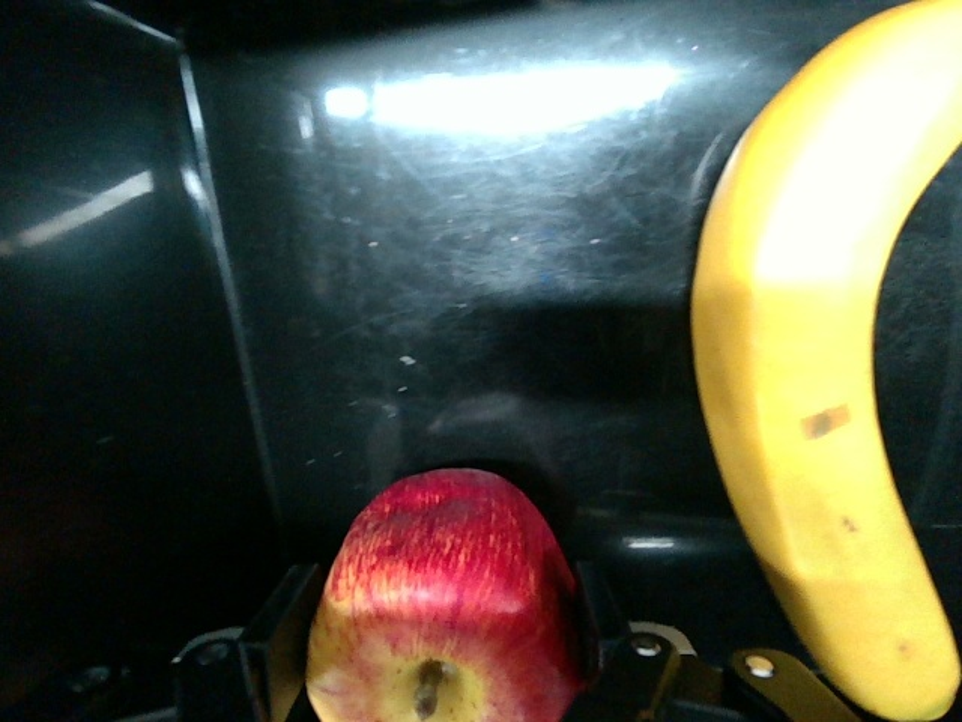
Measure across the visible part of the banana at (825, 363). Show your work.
Physical span ≈ 16.0 cm
Edges: (825, 672), (827, 47)
Apparent span = √((827 − 825)² + (672 − 47)²) = 625 px
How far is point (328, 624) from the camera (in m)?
0.132
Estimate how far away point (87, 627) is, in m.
0.128
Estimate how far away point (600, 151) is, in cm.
15.8
